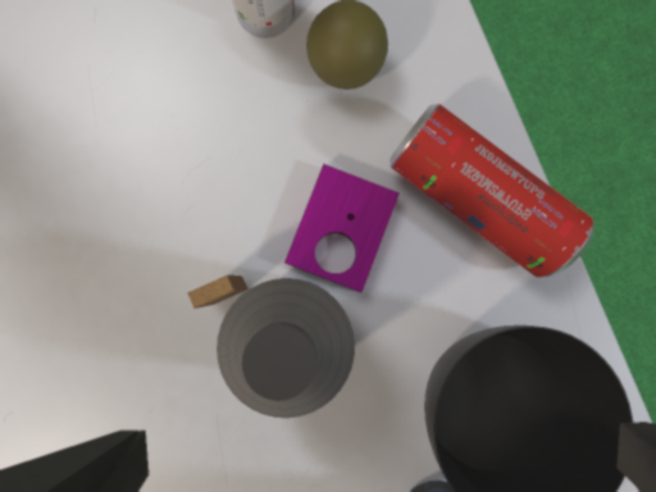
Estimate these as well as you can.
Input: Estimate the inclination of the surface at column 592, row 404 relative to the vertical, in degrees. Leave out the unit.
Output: 10
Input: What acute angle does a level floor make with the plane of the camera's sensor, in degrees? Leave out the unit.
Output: 5
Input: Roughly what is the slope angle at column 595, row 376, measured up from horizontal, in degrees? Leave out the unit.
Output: 83
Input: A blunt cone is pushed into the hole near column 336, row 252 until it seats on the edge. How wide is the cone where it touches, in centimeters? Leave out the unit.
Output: 2.9
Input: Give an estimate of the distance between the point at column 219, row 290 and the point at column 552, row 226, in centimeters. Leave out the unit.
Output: 20.9
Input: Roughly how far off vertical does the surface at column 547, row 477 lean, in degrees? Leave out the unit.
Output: 13
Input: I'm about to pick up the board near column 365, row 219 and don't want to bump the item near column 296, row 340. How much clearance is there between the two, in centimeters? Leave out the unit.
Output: 0.6
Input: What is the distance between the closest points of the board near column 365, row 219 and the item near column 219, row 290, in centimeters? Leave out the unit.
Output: 3.2
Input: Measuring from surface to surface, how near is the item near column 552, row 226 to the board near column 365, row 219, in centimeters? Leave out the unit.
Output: 1.0
